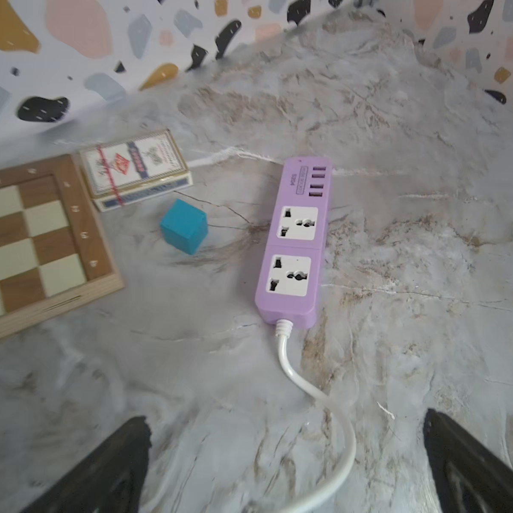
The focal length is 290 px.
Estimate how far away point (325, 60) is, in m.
0.425
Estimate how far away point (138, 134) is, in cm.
31.2
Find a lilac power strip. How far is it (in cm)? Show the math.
Pixel: (294, 252)
Edges: (268, 237), (324, 244)
Size in pixels = √((324 - 268)² + (244 - 237)²) = 56 px
True size ≈ 5.0 cm
Depth = focal length · true size / size in pixels = 290 · 5.0 / 56 = 25.9 cm
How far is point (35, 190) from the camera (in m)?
0.234
